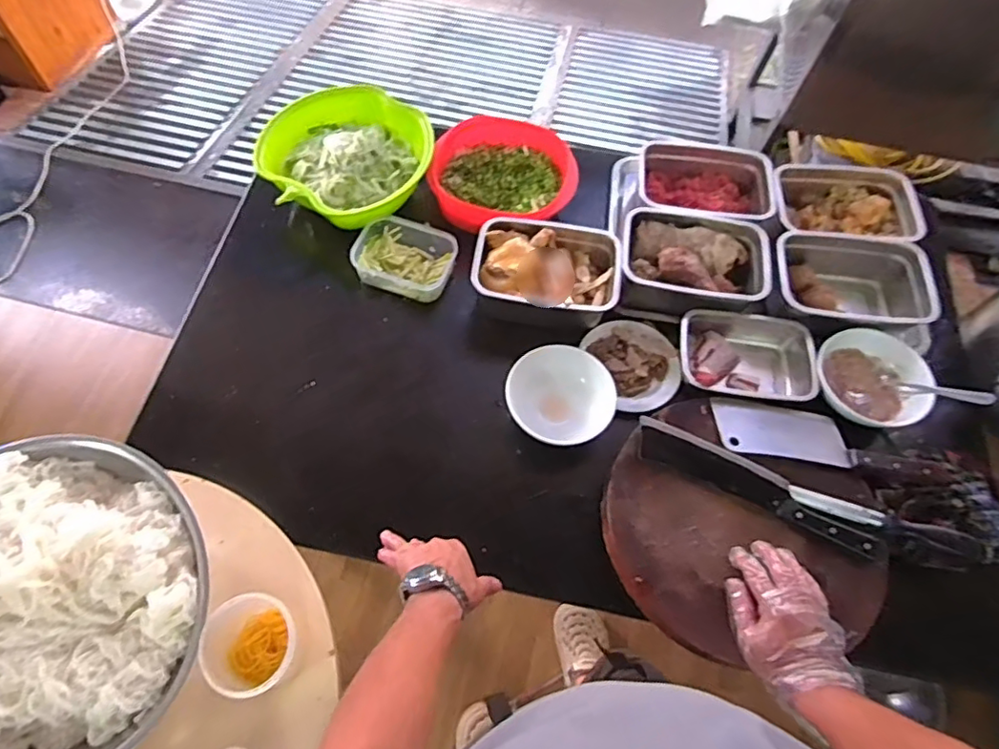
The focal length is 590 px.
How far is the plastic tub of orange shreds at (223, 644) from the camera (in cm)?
62.0
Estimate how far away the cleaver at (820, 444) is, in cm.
78.2
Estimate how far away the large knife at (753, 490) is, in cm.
75.3
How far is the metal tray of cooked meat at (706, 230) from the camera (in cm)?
90.7
